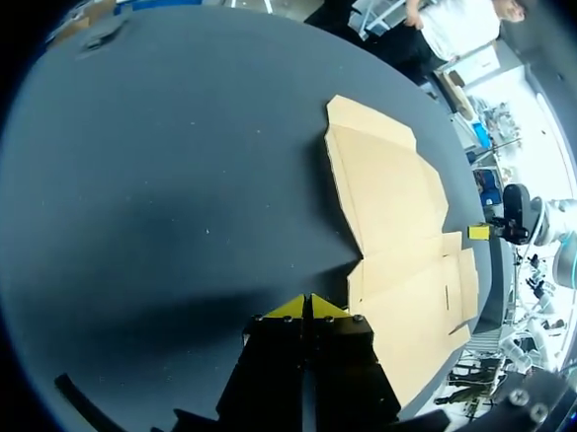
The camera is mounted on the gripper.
- distance camera to the spot at pixel (278, 101): 18.3 centimeters.
- the spot at pixel (396, 261) observed depth: 19.8 centimeters.
- viewer distance to the spot at pixel (155, 177): 12.1 centimeters.
- sensor-to-spot at pixel (206, 127) distance: 14.5 centimeters.
- distance camera to the spot at pixel (455, 293): 25.7 centimeters.
- the spot at pixel (213, 290) vs the spot at pixel (266, 262) nearer: The spot at pixel (213, 290).
